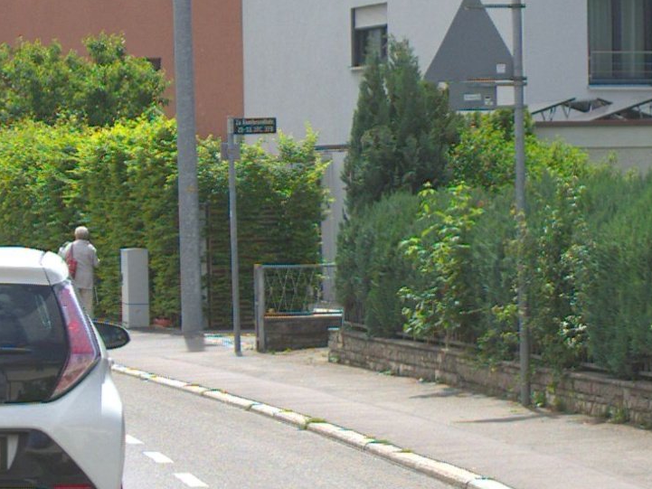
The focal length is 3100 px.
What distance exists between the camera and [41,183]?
56840 mm

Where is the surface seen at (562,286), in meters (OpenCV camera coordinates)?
(1.87, 0.34, 24.70)

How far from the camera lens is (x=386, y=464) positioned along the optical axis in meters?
20.9

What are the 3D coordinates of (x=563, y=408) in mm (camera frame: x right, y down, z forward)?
(1910, 1305, 25077)

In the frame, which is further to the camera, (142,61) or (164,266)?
(142,61)

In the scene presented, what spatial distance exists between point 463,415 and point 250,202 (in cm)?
2009

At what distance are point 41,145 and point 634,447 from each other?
37.0m

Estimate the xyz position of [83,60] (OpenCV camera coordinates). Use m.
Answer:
(-5.21, -3.94, 66.53)

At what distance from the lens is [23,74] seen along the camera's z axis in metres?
69.1

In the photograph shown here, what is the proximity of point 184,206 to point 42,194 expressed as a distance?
448 inches

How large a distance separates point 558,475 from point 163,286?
28.0 m

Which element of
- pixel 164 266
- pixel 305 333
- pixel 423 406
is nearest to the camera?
pixel 423 406

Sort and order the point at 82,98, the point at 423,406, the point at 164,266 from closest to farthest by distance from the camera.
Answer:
the point at 423,406 < the point at 164,266 < the point at 82,98

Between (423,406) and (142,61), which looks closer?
(423,406)

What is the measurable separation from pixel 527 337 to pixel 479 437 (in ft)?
13.6

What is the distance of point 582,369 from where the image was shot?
81.1 ft

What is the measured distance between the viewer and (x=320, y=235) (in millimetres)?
45110

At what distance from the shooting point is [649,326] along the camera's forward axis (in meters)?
22.7

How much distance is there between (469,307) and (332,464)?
277 inches

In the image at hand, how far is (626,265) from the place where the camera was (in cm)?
2325

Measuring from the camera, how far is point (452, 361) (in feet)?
97.4

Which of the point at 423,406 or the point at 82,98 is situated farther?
the point at 82,98

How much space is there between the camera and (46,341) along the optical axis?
1356cm
